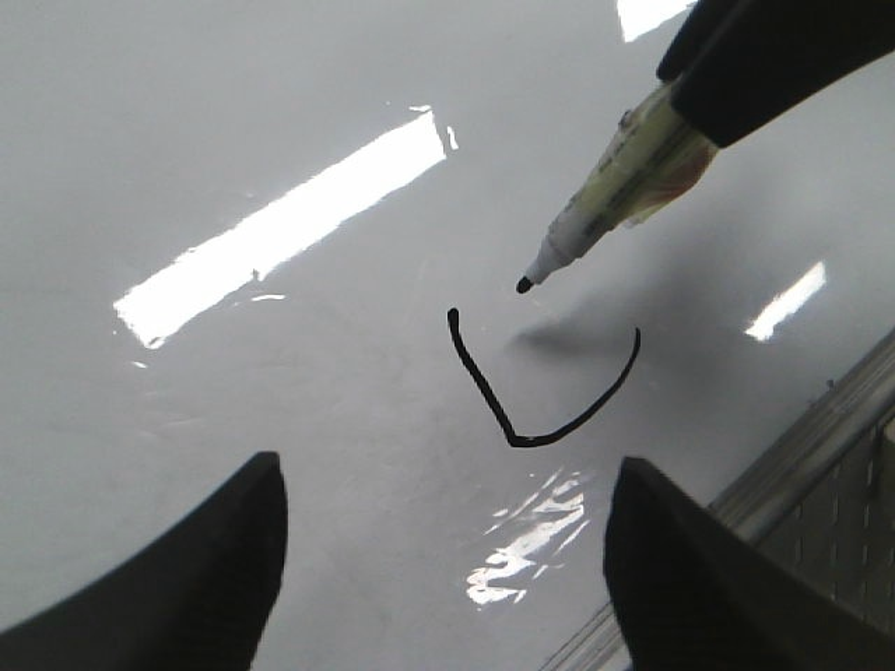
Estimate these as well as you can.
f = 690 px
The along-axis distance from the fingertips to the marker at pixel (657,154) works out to 9 cm.
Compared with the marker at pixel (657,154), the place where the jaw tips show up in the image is lower.
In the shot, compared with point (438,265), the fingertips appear lower.
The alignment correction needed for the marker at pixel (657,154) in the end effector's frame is 6 cm right and 4 cm up.
